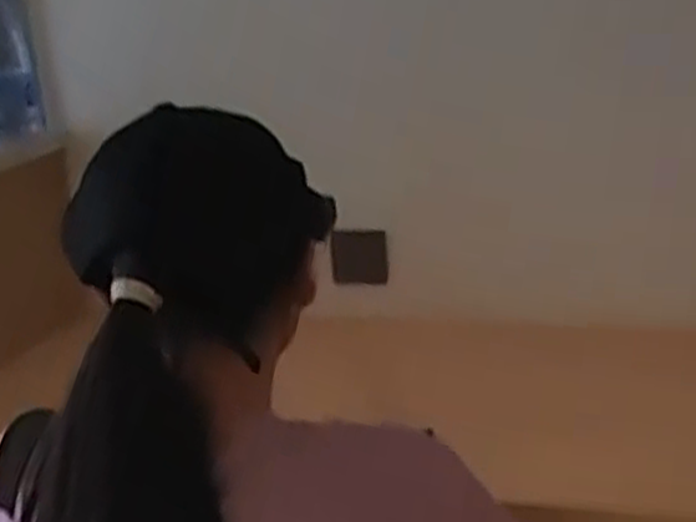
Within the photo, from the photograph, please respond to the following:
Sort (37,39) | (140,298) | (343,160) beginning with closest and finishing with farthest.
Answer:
1. (140,298)
2. (343,160)
3. (37,39)

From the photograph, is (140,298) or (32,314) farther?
(32,314)

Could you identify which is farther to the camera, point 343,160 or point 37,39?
point 37,39

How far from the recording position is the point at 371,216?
1416 millimetres

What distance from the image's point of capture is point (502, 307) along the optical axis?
1441mm

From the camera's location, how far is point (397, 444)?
649 mm

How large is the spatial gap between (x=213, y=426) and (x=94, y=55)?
0.911 m

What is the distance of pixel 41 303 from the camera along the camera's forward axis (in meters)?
1.568

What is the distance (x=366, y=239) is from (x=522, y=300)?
0.787 feet

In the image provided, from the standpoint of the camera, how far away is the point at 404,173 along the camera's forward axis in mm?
1282

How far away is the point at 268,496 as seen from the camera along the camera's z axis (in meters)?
0.639

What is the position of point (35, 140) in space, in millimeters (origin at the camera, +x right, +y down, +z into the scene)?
(-481, -186, 1486)

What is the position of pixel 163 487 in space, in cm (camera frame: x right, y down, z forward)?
(-11.9, 14.7, 63.1)

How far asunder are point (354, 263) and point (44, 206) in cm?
49.7

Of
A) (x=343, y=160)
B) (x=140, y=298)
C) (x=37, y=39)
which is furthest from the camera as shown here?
(x=37, y=39)

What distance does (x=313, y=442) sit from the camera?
0.646 metres

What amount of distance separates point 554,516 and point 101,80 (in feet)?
2.937

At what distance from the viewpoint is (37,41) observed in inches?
57.22

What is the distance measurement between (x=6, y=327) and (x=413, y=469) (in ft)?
3.534

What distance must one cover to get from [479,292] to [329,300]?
0.225 meters

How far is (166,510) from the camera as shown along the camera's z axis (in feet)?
2.073

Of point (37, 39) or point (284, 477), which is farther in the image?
point (37, 39)

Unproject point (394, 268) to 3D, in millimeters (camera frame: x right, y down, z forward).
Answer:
(68, 11, 1465)
